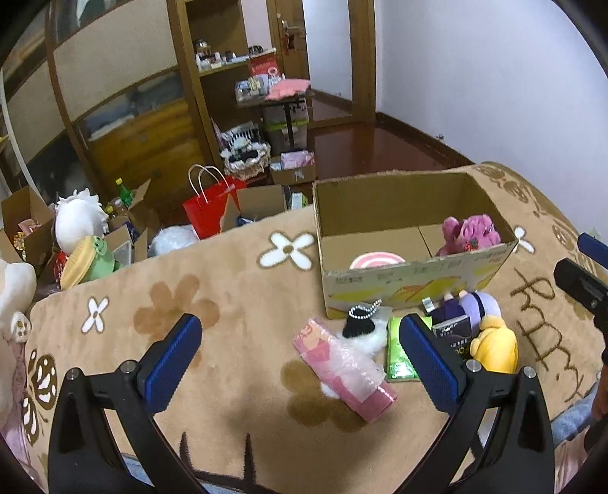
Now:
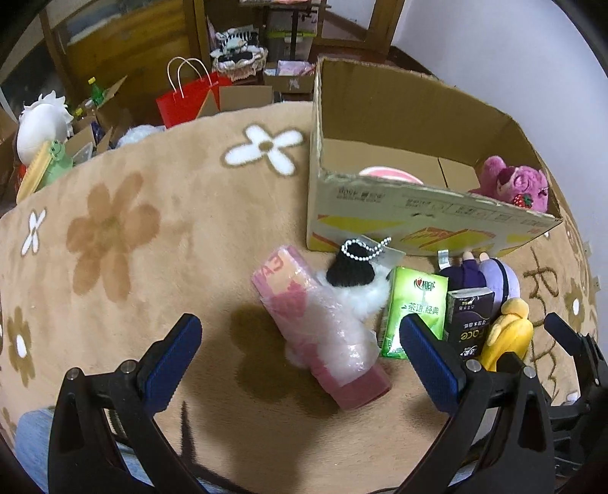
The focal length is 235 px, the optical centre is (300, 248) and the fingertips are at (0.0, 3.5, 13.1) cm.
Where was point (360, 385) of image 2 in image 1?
[375, 399]
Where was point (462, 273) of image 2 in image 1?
[443, 310]
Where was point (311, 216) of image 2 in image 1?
[325, 296]
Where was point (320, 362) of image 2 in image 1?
[345, 388]
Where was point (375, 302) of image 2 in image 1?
[377, 344]
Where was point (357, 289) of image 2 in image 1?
[362, 337]
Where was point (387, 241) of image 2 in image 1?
[378, 302]
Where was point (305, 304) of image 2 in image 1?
[330, 351]
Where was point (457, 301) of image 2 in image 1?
[438, 330]
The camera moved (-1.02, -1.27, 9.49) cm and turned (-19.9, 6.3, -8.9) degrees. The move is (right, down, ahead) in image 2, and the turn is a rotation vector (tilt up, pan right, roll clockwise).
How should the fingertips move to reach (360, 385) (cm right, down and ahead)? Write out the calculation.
Same point in image 1: (375, 399)
Lens distortion: too large to triangulate
Depth by eye ≈ 13.9 cm
Right of the camera ≈ 4.1 cm
Down from the camera ≈ 9.5 cm
From the fingertips = (right, down, depth) − fingertips = (4.1, 9.5, 13.9) − (0.0, 3.5, 13.1) = (4.1, 6.0, 0.8) cm
Is that point where the fingertips would close? no
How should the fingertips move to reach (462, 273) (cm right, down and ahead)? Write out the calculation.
Same point in image 1: (443, 310)
Lens distortion: too large to triangulate
Depth by eye ≈ 17.8 cm
Right of the camera ≈ 14.9 cm
Down from the camera ≈ 2.3 cm
From the fingertips = (right, down, depth) − fingertips = (14.9, 2.3, 17.8) − (0.0, 3.5, 13.1) = (14.9, -1.2, 4.7) cm
Is that point where the fingertips would close? no
